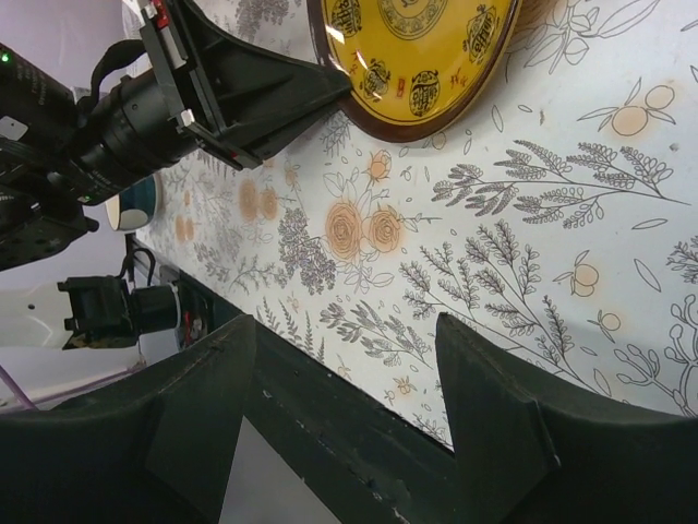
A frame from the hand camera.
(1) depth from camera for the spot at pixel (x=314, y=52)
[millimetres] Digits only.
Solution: 298
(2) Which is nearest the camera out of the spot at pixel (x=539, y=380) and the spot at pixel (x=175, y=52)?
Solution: spot at pixel (x=539, y=380)
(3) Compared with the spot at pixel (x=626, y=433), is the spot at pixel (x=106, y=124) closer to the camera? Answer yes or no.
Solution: No.
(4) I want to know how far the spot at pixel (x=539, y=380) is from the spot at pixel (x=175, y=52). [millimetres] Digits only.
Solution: 267
